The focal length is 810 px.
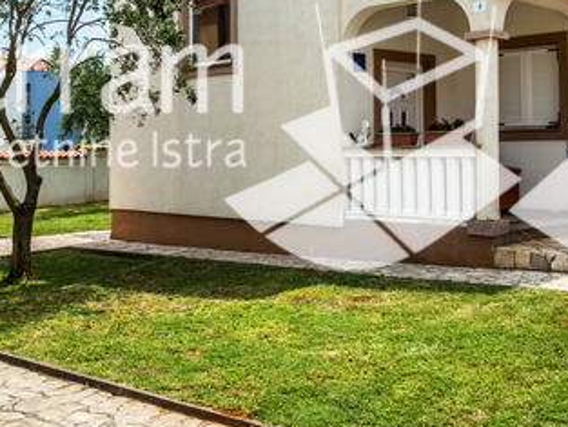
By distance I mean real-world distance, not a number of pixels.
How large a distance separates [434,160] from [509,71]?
357 cm

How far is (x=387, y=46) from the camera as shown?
12247 millimetres

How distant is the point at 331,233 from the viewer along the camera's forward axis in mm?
11771

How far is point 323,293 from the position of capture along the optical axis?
931cm

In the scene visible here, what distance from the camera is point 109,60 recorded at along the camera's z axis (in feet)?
39.0

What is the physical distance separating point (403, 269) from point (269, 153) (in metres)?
3.04

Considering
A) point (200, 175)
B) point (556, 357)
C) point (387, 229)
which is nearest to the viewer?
point (556, 357)

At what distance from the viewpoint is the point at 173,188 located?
14024 millimetres

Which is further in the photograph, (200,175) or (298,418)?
(200,175)

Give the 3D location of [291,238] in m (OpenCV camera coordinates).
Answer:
(0.11, 0.34, 12.27)

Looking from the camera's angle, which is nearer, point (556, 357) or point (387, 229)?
point (556, 357)

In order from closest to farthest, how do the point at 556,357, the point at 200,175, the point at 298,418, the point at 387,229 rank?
the point at 298,418 → the point at 556,357 → the point at 387,229 → the point at 200,175

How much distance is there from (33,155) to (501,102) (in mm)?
7628

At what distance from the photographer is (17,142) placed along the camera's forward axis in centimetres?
1058

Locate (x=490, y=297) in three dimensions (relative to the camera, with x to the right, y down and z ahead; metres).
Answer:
(2.15, 0.83, 8.55)

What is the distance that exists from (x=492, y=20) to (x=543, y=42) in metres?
3.39

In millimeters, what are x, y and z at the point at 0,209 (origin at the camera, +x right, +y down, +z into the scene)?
(-7653, -162, 21776)

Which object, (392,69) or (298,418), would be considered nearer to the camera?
(298,418)

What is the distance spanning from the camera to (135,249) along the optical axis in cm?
1373

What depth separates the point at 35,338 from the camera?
769cm

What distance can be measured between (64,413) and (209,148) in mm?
7992

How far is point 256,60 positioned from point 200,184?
94.4 inches

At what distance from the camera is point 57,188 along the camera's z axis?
23.2 metres
